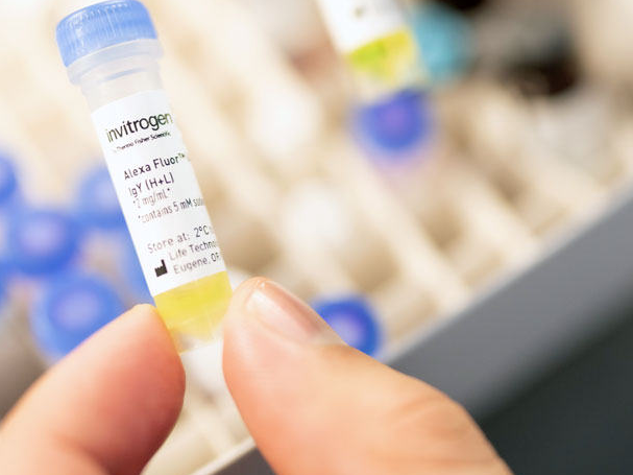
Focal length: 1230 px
Give me the range from the camera to the vial at (147, 165). Report lengths in inches. Round it. Answer: It's about 6 in away.
the depth at the clear vial body at (127, 82)? Report lengths in inches. Round it. Answer: Close to 6 in.
